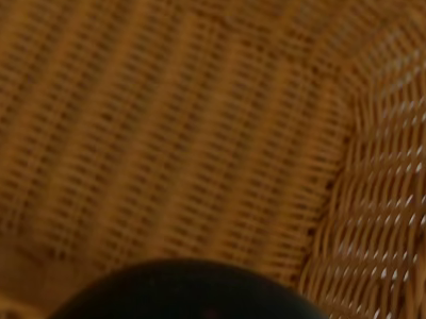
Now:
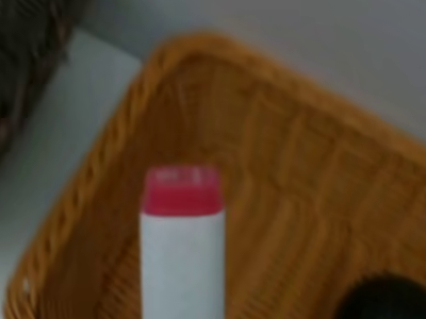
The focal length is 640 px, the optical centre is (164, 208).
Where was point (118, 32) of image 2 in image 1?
out of view
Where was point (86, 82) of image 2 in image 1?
out of view
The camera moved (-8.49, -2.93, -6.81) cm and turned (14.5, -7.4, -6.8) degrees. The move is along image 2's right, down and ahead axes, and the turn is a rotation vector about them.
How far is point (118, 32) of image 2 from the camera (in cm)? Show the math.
Same point in image 1: out of view, so can't triangulate
Depth by eye ≈ 42.2 cm
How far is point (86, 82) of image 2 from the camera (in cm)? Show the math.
Same point in image 1: out of view, so can't triangulate
Depth by eye ≈ 41.5 cm
